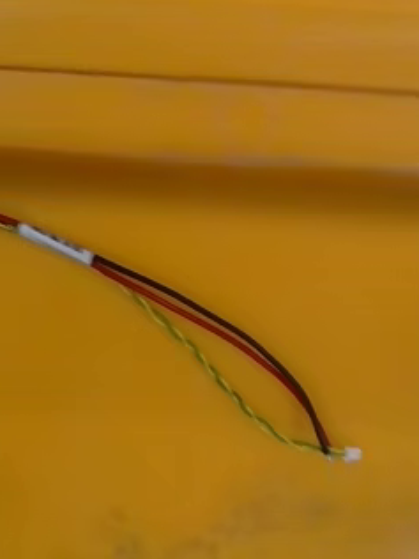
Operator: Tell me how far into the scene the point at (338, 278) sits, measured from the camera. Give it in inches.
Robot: Roughly 8.7 in
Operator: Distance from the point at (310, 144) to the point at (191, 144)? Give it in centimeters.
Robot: Roughly 2.5 cm
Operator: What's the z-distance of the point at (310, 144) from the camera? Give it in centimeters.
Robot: Roughly 15.0 cm
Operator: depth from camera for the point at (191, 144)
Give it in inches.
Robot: Roughly 5.8 in
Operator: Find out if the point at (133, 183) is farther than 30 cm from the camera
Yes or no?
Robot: No
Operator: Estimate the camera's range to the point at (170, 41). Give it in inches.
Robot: Roughly 5.7 in
